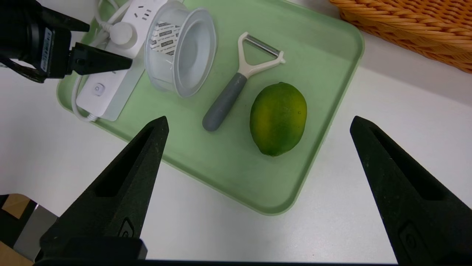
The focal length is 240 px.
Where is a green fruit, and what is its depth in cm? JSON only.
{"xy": [277, 121], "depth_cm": 25.2}
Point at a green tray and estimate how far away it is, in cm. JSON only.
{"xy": [218, 156], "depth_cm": 32.0}
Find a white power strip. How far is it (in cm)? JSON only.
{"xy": [108, 87], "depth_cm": 32.1}
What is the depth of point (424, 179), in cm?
8.0
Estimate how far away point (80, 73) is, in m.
0.249
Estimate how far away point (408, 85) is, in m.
0.301
